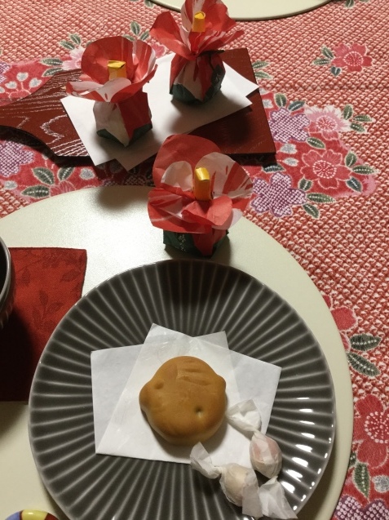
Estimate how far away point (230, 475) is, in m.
0.24
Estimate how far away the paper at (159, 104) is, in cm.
42.0
